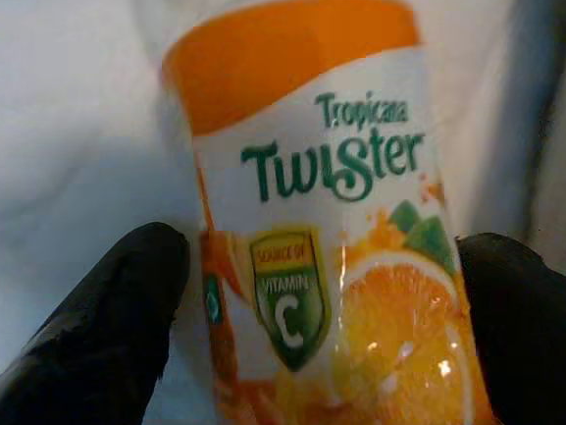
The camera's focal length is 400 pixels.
What distance separates the spot at pixel (103, 150) from the camera in centimetres? Number only.
Answer: 10.4
What distance separates the spot at pixel (486, 382) from the camera in centimetres? Number only.
Answer: 7.8
What distance separates the bottle near (317, 225) from the camera in centimetres? Number only.
Answer: 6.6
What distance separates the spot at pixel (139, 59) from the camera in centimetres? Number only.
Answer: 10.6
What distance separates the spot at pixel (300, 239) from the camera in centimetres? Number only.
Answer: 6.6
